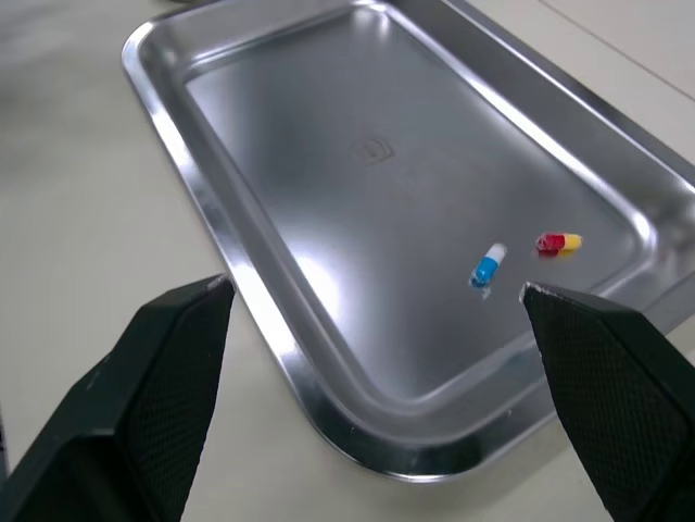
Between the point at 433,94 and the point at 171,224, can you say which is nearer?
the point at 171,224

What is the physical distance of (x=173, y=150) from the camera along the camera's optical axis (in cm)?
20.9

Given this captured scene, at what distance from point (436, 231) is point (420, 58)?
0.144m

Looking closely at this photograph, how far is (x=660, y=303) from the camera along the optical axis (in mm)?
168

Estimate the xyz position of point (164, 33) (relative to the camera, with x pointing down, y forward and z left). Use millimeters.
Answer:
(-148, 268, 117)

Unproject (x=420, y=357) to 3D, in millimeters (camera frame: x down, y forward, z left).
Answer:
(39, 179, -31)

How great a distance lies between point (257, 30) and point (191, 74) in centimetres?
5.7

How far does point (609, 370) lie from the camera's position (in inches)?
2.76

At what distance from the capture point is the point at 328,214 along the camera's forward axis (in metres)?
0.218

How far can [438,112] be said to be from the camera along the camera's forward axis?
10.12 inches

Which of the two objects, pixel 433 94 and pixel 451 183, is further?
pixel 433 94

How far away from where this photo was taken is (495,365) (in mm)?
176

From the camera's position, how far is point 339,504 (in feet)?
0.483

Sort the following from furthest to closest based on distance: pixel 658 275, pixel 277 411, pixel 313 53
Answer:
pixel 313 53 > pixel 658 275 > pixel 277 411

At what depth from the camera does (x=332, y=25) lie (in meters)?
0.303

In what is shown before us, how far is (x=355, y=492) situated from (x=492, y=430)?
0.053 m

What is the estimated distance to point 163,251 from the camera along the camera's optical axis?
8.10 inches

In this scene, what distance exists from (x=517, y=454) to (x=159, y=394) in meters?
0.139

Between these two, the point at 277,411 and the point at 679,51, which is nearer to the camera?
the point at 277,411

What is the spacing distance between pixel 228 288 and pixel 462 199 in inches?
6.22

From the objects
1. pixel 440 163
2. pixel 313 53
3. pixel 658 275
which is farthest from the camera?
pixel 313 53

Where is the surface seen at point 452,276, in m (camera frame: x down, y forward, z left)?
(0.006, 0.198, -0.049)

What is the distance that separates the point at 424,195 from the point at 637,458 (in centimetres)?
17.3
